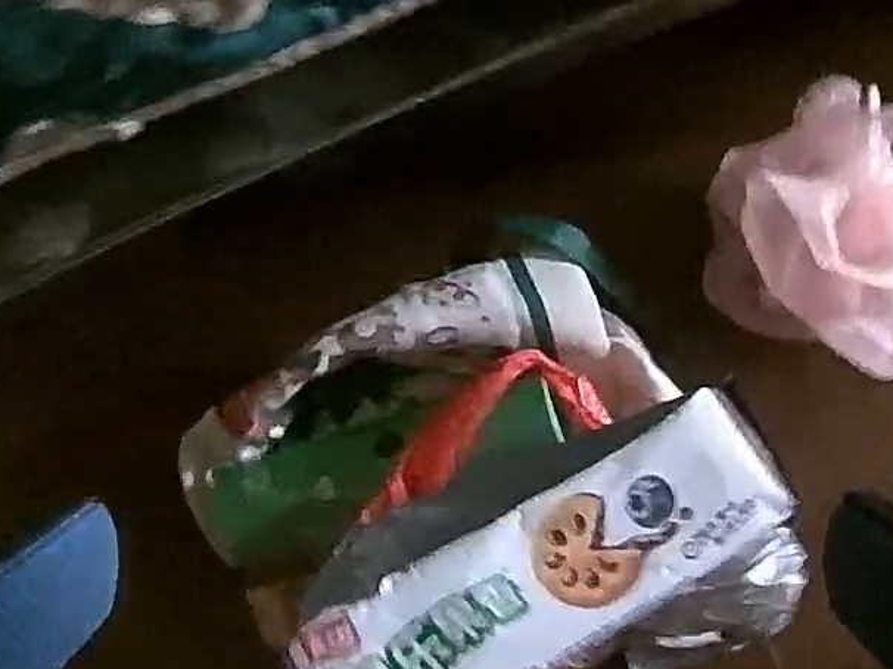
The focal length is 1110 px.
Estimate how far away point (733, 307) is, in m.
0.477
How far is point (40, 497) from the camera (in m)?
0.474
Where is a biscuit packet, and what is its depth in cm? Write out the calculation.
Pixel: (513, 578)
Opposite edges: (286, 661), (787, 487)
Span in the image = sqrt((787 - 286)**2 + (661 - 487)**2) = 530 px
Real span ~ 17.6 cm
Distance = focal length * real span / span in the image = 1110 * 17.6 / 530 = 36.9 cm
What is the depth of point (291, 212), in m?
0.520
